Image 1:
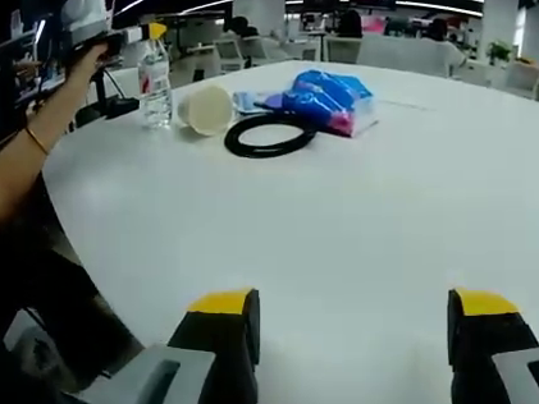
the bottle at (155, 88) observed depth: 40.2cm.
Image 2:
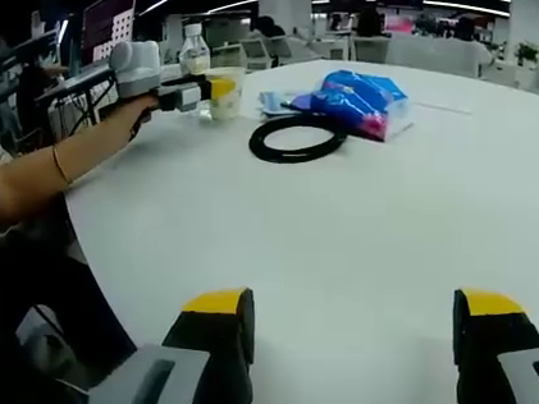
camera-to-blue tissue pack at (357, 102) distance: 33.7cm.
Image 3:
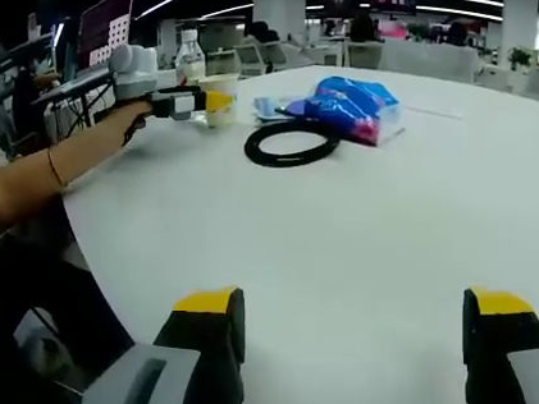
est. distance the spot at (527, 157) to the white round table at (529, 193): 13.4cm.
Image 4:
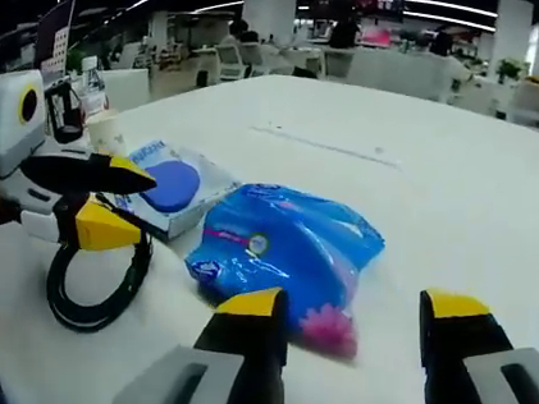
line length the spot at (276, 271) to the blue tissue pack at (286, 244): 1.9cm.
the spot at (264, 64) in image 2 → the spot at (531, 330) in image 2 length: 384.0cm.
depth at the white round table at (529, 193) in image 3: 19.8cm.
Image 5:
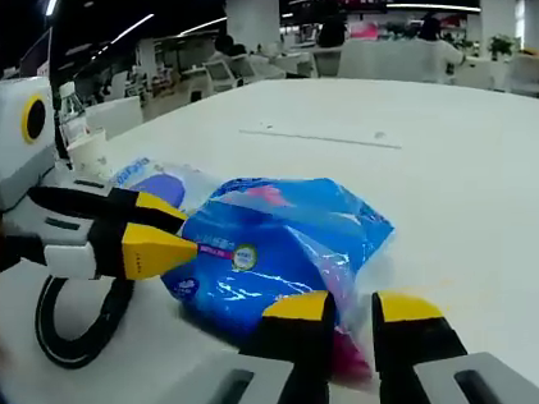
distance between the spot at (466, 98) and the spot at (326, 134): 45.3cm.
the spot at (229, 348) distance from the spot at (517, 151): 41.8cm.
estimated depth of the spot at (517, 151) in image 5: 25.9cm.
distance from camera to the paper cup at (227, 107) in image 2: 43.6cm.
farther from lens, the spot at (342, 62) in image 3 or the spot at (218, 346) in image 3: The spot at (342, 62) in image 3.
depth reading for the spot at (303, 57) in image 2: 296.5cm.
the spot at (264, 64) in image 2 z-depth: 338.1cm.
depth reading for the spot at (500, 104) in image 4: 196.3cm.
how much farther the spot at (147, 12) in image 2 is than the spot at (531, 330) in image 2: 467.0cm.
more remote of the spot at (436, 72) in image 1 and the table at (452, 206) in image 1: The spot at (436, 72) in image 1.
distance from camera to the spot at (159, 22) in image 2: 492.9cm.
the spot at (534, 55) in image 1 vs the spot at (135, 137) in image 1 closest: The spot at (135, 137) in image 1.
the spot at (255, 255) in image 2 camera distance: 19.4cm.
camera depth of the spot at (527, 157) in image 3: 26.5cm.
